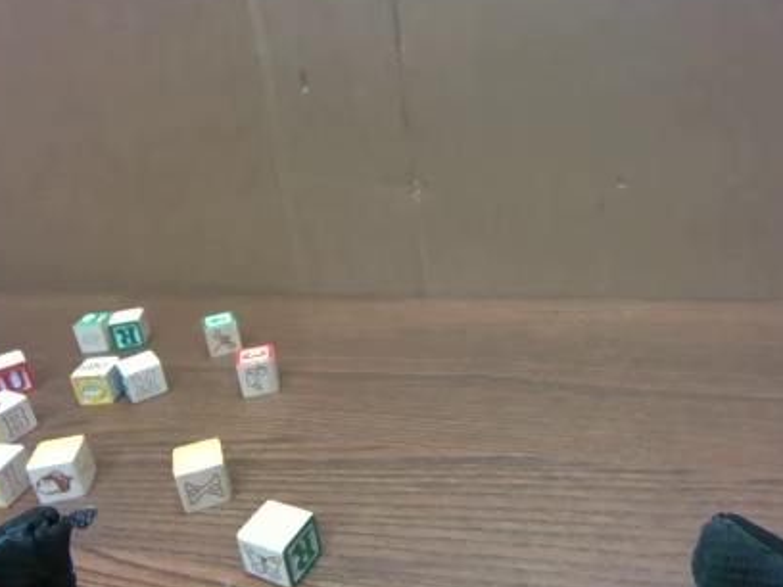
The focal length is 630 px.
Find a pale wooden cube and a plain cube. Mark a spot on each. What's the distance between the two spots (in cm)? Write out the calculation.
Pale wooden cube: at (279, 536), depth ≈ 31.9 cm
Plain cube: at (62, 470), depth ≈ 40.2 cm
Gap in the image plane ≈ 15.8 cm
Depth gap = 40.2 - 31.9 = 8.3 cm
Straight-line distance = sqrt(gap in the image plane^2 + depth gap^2) = sqrt(15.8^2 + 8.3^2) = 17.8 cm
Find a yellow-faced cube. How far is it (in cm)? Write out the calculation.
Pixel: (94, 376)
Opposite edges: (71, 380), (119, 380)
Apparent span = 119 - 71 = 48 px
Physical span ≈ 3.8 cm
Distance = focal length * physical span / apparent span = 630 * 3.8 / 48 = 49.9 cm
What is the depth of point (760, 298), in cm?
56.7
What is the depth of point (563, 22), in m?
0.513
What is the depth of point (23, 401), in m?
0.488
